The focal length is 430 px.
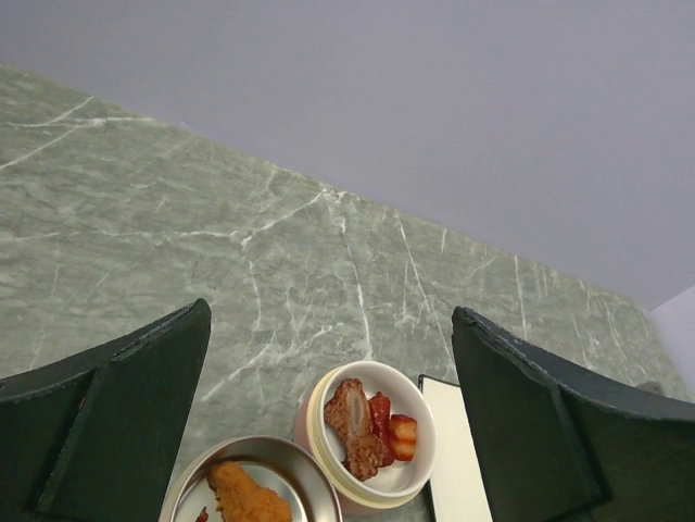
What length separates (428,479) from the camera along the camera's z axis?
0.338 meters

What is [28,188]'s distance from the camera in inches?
15.21

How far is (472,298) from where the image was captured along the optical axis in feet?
1.953

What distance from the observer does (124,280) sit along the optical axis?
0.375 meters

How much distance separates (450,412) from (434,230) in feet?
1.015

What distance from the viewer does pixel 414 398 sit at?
1.235 ft

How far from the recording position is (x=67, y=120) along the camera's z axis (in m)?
0.457

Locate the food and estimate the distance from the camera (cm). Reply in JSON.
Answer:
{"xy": [356, 419], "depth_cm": 34.6}

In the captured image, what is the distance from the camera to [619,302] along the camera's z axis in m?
0.804

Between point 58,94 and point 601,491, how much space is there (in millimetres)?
593

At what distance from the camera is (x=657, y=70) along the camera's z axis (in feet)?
1.662

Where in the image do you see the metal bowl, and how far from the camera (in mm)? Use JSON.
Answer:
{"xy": [185, 484], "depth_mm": 254}

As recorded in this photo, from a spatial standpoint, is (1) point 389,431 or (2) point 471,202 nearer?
(1) point 389,431

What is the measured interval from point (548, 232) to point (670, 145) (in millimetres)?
199

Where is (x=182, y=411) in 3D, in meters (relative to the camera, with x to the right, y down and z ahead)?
(-0.049, 0.044, 0.126)

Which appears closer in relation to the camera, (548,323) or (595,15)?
(595,15)

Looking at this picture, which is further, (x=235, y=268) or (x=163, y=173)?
(x=163, y=173)

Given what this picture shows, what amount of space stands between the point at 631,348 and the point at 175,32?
825 mm

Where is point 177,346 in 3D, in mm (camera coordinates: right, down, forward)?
(-49, 24, 122)
